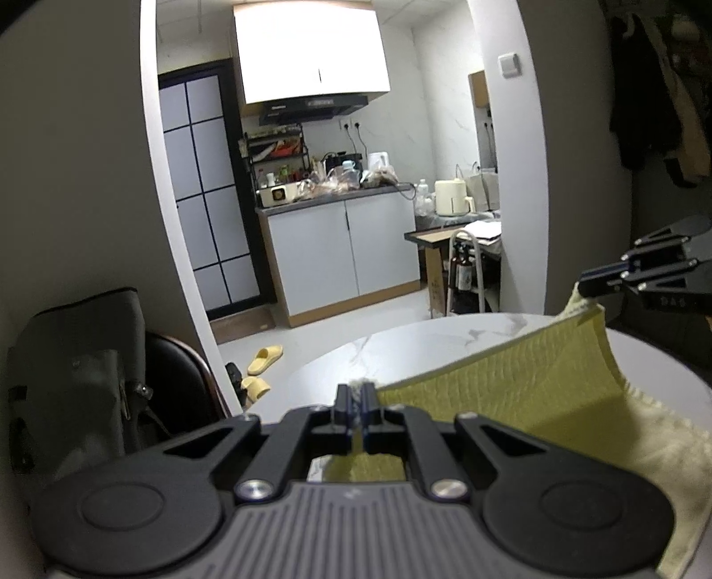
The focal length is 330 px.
Give the range difference of the spot at pixel column 484, row 206 relative to the spot at pixel column 495, row 334.
That's about 173.3cm.
how far away is the spot at pixel column 535, row 60 from the camera in this shot
I'd say 72.4cm.
Of the spot at pixel column 354, row 120 and the spot at pixel column 136, row 448, which lies nearer to the camera?
That's the spot at pixel column 136, row 448.
Say the depth of the spot at pixel column 580, row 220.
Roughly 103.6cm.
